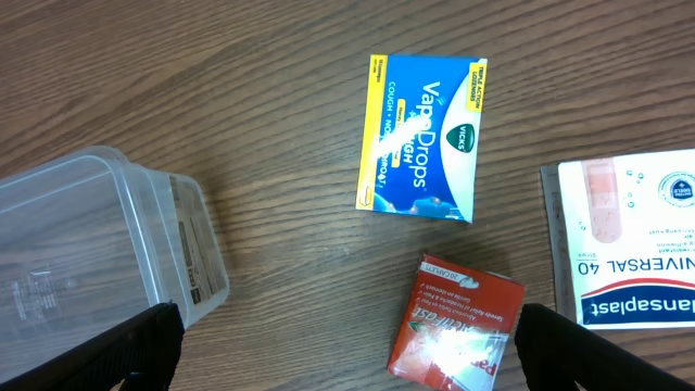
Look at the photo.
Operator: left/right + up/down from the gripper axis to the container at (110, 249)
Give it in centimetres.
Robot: Move the gripper 21.0 cm to the left and 10.3 cm down.
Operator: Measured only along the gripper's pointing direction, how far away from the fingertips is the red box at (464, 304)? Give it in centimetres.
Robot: Around 11.1 cm forward.
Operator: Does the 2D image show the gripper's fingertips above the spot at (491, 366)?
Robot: Yes.
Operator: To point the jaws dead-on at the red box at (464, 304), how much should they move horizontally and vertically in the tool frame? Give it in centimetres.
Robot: In the tool frame, pointing the fingers straight at the red box at (464, 304) calls for a shift of 7.9 cm to the right and 9.3 cm down.
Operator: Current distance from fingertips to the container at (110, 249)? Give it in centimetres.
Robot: 30.1 cm from the fingertips.
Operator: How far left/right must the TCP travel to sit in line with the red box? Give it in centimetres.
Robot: My estimate is 7.9 cm to the right.
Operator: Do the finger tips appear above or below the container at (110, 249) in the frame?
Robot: The finger tips appear below the container at (110, 249) in the frame.
